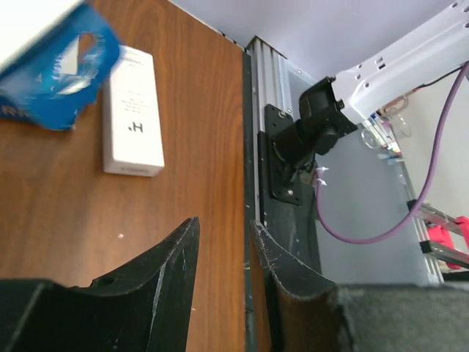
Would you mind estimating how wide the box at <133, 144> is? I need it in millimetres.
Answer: Around 60 millimetres
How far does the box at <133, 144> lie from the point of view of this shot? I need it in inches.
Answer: Around 12 inches
